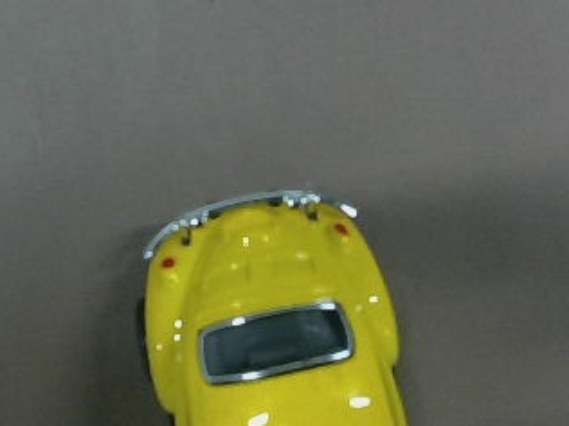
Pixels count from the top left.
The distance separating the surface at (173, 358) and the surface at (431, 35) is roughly 8.2 cm.
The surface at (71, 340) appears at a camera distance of 17.1 cm.
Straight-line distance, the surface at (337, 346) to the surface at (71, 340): 6.0 cm.
